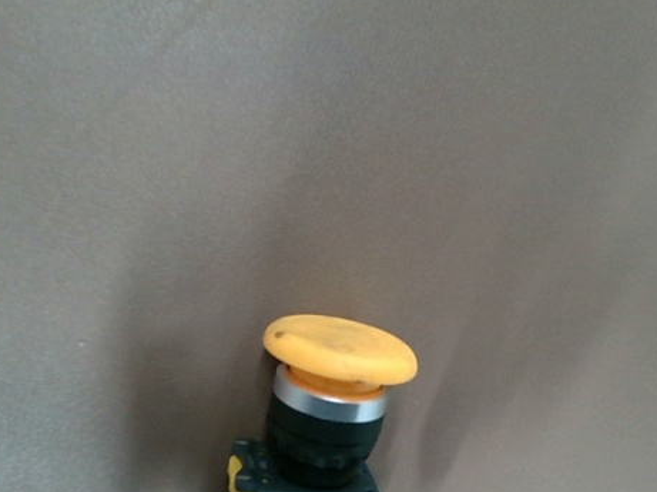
the yellow-capped button near [337, 354] span: 4 centimeters
the yellow-capped button near [337, 354] depth (from camera): 12 centimeters
